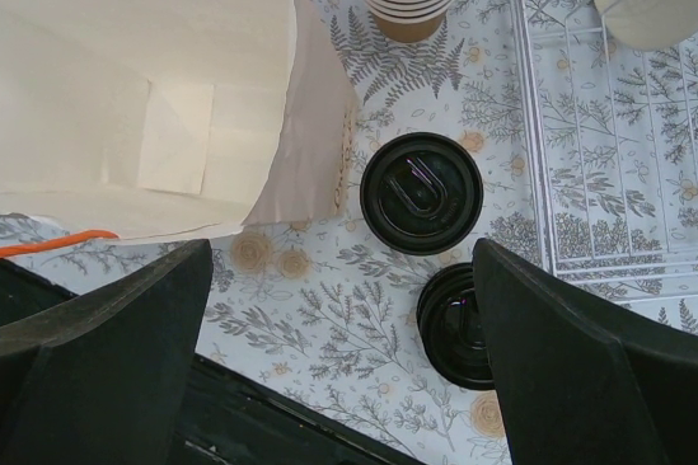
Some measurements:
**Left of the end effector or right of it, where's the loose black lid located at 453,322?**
The answer is right.

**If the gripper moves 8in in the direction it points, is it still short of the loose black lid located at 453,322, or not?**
No.

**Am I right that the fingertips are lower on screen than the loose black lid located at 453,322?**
No.

